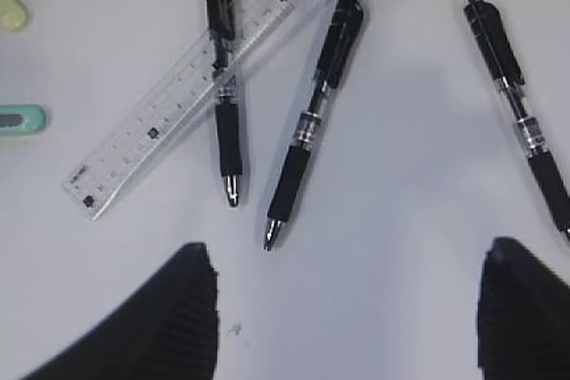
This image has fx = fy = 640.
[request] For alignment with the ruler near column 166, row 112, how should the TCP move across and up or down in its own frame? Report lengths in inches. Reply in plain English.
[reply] Move the gripper 3.5in to the left and 2.5in down.
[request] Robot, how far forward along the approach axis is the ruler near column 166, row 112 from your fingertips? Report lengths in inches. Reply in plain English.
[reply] Roughly 8.6in ahead of the tips.
